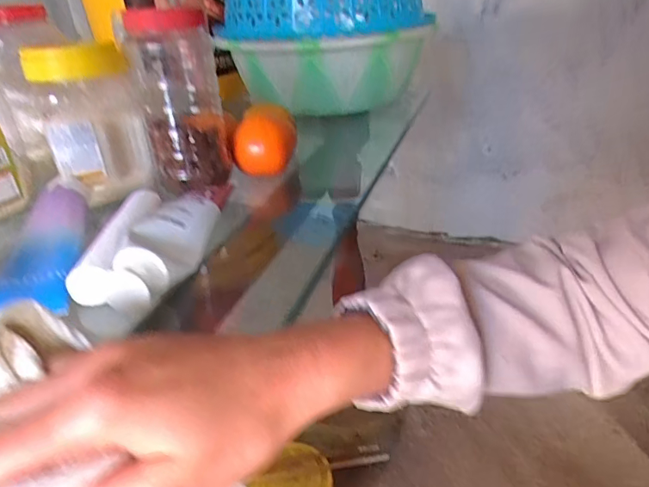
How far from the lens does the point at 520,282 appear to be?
30.1 centimetres

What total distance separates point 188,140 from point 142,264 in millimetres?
185

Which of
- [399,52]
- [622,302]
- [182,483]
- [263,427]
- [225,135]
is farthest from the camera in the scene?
[399,52]

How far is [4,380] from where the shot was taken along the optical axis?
215 mm

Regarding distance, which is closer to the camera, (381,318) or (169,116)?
(381,318)

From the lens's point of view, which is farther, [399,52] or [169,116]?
[399,52]

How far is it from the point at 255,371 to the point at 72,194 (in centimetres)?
30.8

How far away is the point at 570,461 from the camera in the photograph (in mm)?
883

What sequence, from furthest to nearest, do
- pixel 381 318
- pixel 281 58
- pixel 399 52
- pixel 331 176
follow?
1. pixel 331 176
2. pixel 399 52
3. pixel 281 58
4. pixel 381 318

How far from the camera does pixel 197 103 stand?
1.595ft

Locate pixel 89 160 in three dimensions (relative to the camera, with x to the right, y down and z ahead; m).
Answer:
(-0.219, -0.077, 0.447)

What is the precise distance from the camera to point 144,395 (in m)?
0.189

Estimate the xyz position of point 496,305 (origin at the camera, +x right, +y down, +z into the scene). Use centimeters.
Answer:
(10.1, 3.6, 28.3)

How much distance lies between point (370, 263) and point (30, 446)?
1387 mm

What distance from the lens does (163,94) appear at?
439mm

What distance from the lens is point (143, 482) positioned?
18.3 cm

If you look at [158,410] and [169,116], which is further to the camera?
[169,116]

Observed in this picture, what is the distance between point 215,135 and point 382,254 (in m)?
1.164

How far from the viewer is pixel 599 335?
0.298 meters

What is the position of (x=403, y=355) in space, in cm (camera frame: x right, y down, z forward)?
(4.0, 5.7, 24.3)

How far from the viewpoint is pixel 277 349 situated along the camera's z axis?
0.228m

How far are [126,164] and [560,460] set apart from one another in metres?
0.889

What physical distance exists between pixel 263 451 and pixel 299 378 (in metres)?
0.034
